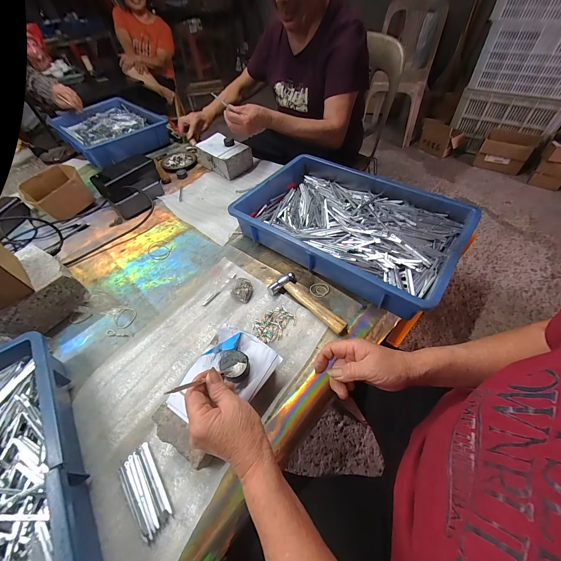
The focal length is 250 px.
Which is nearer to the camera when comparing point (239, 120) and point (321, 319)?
point (321, 319)

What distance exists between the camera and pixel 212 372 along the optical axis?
11.83 inches

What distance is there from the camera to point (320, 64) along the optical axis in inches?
28.06

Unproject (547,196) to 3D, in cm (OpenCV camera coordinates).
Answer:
(129.3, -40.9, 121.2)

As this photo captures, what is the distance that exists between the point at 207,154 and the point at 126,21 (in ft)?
4.974

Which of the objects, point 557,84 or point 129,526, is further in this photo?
point 557,84

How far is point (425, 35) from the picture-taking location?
1.329 metres

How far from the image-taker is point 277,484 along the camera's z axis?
0.243m

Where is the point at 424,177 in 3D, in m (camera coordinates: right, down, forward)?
(0.847, -0.609, 1.474)

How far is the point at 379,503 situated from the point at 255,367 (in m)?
0.267

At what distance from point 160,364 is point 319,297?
292mm

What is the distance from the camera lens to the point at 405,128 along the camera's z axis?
5.013 ft

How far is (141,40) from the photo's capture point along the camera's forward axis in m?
1.551

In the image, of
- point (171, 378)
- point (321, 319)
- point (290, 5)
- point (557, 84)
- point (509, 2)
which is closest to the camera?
point (171, 378)

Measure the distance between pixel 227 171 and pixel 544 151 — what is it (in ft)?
5.205

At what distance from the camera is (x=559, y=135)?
1.196m

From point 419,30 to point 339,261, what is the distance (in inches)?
63.32

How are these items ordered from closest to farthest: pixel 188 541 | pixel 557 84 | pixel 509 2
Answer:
pixel 188 541 → pixel 509 2 → pixel 557 84

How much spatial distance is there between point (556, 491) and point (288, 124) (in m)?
0.784

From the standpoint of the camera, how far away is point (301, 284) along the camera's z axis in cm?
49.4

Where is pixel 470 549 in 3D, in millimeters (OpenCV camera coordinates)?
(130, 185, 175)

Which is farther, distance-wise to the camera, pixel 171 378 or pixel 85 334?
pixel 85 334

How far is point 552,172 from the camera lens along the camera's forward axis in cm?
119.4
